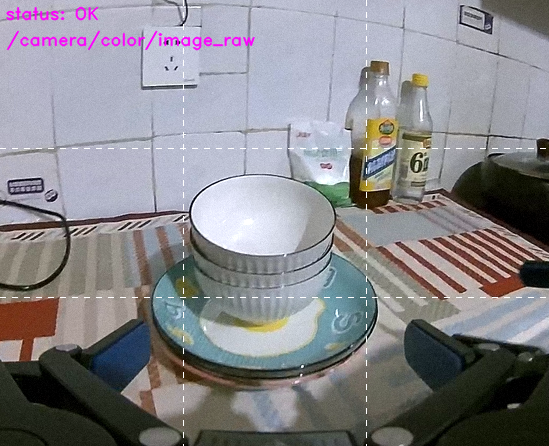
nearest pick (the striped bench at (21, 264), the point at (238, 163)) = striped bench at (21, 264)
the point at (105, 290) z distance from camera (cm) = 41.7
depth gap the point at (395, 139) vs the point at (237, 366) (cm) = 41.1
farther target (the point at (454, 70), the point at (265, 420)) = point at (454, 70)
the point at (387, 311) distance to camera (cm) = 40.6
